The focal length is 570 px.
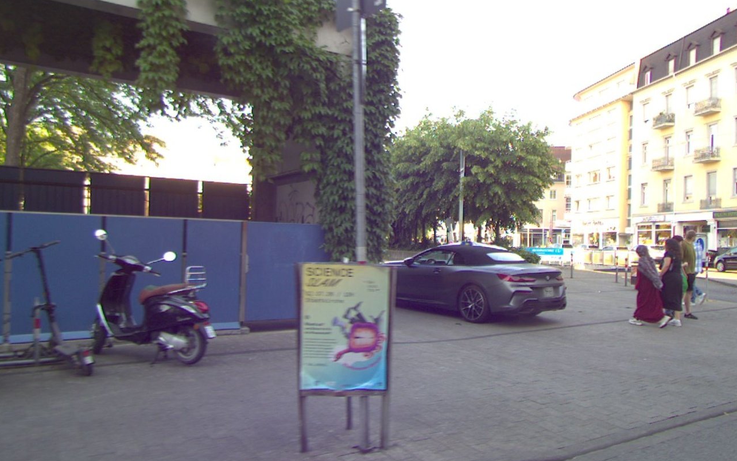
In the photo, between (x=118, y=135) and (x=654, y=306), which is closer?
(x=654, y=306)

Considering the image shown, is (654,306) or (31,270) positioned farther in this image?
(654,306)

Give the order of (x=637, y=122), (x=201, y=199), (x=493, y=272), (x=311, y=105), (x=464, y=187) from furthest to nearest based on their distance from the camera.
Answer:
1. (x=637, y=122)
2. (x=464, y=187)
3. (x=201, y=199)
4. (x=493, y=272)
5. (x=311, y=105)

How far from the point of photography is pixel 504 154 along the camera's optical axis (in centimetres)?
2366

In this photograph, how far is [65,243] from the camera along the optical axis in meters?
7.11

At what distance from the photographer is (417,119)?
28.5 metres

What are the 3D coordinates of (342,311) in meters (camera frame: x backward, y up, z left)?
(-3.93, -0.54, 0.18)

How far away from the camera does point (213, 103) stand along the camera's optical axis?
58.6 feet

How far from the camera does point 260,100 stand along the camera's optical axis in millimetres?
8195

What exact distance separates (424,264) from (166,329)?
20.3ft

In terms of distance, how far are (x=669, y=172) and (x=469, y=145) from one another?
3678 cm

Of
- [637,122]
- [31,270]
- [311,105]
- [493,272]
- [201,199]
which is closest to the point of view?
[31,270]

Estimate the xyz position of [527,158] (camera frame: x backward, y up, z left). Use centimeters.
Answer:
(-2296, 283, -650)

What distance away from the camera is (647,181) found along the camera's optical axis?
5564 centimetres

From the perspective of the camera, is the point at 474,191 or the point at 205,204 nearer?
the point at 205,204

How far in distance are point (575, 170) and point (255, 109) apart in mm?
68400

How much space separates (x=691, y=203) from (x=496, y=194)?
3466 cm

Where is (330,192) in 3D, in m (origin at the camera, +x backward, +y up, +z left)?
(-8.75, 0.55, 0.58)

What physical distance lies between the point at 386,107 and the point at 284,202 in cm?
332

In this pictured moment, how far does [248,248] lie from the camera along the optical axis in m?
8.30

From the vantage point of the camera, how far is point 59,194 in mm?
10425

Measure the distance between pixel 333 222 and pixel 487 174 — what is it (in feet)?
51.9

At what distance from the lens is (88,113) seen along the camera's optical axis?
30.3 metres
